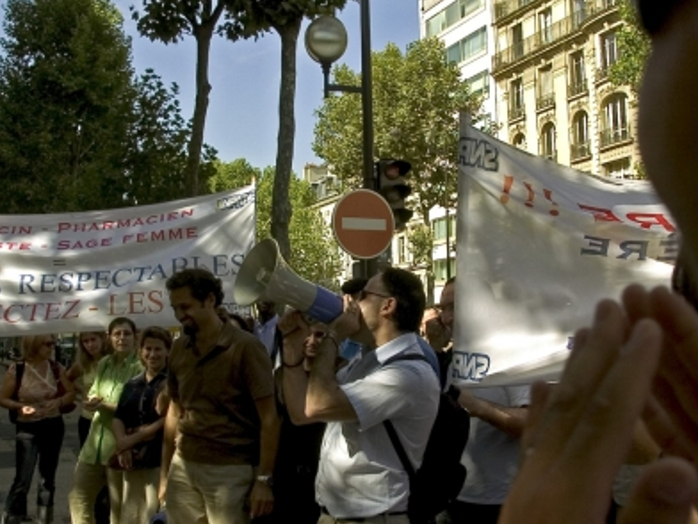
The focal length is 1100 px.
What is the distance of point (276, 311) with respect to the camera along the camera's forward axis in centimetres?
871

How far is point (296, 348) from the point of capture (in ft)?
13.4

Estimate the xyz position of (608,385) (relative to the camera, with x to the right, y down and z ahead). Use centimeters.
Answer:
(14, 7, 59)

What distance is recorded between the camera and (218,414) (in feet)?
16.4

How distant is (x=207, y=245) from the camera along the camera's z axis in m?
7.31

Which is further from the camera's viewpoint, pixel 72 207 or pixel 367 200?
pixel 72 207

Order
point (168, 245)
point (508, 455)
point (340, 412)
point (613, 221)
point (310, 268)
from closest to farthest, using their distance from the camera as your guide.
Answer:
point (613, 221) < point (340, 412) < point (508, 455) < point (168, 245) < point (310, 268)

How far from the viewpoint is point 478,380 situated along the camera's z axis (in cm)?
299

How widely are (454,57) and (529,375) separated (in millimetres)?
51047

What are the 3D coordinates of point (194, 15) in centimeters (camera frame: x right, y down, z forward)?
(-198, -317, 1418)

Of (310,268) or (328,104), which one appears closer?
(328,104)

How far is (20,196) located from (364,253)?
1081 inches

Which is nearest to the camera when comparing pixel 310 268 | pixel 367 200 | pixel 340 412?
pixel 340 412

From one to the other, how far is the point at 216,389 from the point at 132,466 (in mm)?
2011

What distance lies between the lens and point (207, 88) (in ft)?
46.4

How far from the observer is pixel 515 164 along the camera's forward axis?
332cm

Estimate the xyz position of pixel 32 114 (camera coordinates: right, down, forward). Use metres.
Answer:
(-9.62, -4.47, 33.59)

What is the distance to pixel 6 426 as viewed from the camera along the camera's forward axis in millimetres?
17718

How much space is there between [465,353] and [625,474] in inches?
91.8

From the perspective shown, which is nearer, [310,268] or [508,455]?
[508,455]

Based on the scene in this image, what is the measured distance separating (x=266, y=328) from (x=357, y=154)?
103 feet

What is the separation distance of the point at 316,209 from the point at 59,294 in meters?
65.3

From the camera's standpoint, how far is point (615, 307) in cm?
59
